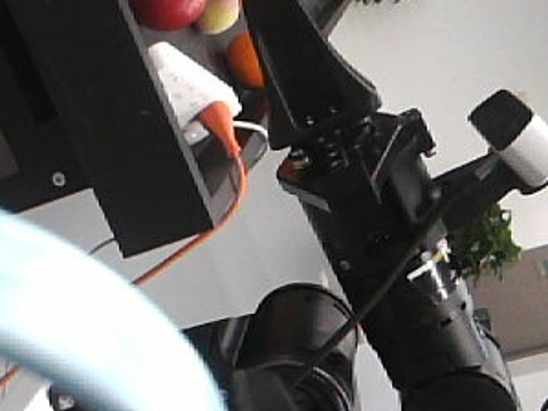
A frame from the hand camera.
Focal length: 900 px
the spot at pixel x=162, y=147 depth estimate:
84 cm.
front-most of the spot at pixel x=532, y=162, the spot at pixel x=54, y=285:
The spot at pixel x=54, y=285.
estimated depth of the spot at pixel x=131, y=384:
8 cm.
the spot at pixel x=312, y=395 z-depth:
51 cm.
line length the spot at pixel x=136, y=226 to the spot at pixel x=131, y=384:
80 cm.
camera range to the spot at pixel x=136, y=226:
88 cm.
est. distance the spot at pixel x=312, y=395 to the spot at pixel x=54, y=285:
44 cm.
